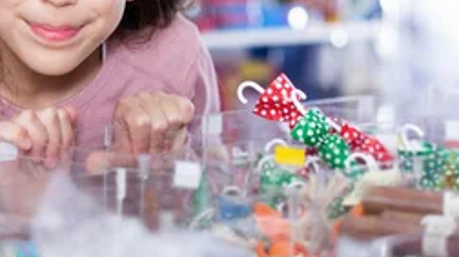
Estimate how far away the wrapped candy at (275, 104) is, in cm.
152.8
